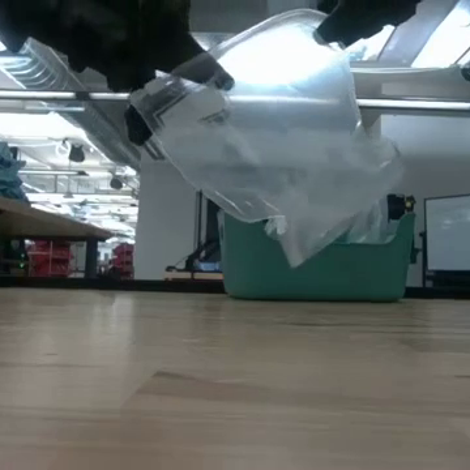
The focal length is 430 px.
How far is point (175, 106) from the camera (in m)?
0.38
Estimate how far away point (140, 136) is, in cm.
41.8
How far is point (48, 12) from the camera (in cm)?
35.3
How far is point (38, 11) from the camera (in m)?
0.35
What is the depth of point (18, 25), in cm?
37.3
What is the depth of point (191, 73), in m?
0.34
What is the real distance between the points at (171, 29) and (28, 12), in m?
0.13
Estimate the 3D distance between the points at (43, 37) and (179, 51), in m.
0.13
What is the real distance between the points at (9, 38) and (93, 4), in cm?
9.0
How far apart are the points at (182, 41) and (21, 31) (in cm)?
16.0
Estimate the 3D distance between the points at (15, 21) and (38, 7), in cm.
3.3
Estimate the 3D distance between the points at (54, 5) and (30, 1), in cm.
2.2
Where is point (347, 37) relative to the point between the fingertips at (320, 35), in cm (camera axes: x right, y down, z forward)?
2.6, -0.4, 1.0
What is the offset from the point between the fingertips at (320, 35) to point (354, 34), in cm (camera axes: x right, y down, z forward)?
3.1, -0.4, 0.7
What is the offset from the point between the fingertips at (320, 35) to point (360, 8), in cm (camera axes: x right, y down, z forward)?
3.3, -2.1, -0.6
